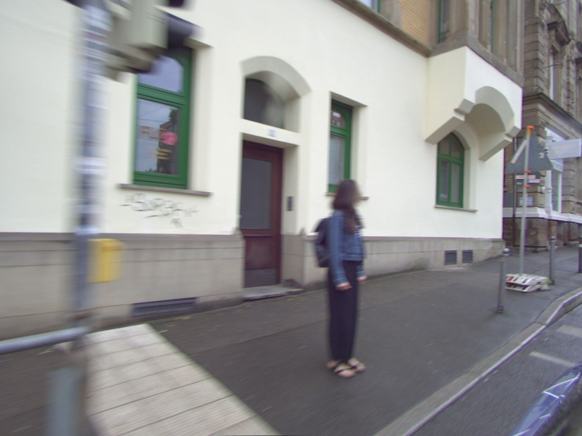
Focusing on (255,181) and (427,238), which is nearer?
(255,181)

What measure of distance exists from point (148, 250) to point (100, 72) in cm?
282

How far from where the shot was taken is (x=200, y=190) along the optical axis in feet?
15.6

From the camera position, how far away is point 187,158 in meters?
4.84

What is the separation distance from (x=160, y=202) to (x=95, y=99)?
2815 mm

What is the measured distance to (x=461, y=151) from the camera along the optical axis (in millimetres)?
10581

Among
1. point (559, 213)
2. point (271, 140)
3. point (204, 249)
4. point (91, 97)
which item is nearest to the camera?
point (91, 97)

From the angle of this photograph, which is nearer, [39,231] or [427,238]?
[39,231]

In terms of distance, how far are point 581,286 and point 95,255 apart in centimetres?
836

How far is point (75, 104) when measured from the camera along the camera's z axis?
368cm

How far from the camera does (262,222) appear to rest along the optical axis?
7.07m

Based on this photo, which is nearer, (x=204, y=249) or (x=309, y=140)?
(x=204, y=249)

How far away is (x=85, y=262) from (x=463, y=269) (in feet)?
26.6

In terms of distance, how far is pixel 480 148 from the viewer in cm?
1045

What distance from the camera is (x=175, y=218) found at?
14.5ft

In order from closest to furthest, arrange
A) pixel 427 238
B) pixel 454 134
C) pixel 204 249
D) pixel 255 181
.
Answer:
1. pixel 204 249
2. pixel 255 181
3. pixel 427 238
4. pixel 454 134

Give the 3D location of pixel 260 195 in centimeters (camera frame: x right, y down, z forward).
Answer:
(-61, -43, 713)

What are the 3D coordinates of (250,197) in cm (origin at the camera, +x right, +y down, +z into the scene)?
(-85, -40, 739)

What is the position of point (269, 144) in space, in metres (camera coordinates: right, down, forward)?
(-0.37, -1.19, 6.01)

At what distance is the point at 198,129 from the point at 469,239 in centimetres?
794

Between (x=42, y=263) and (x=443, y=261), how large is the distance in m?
8.18

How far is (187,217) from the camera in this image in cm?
455

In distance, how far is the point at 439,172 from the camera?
9653 mm
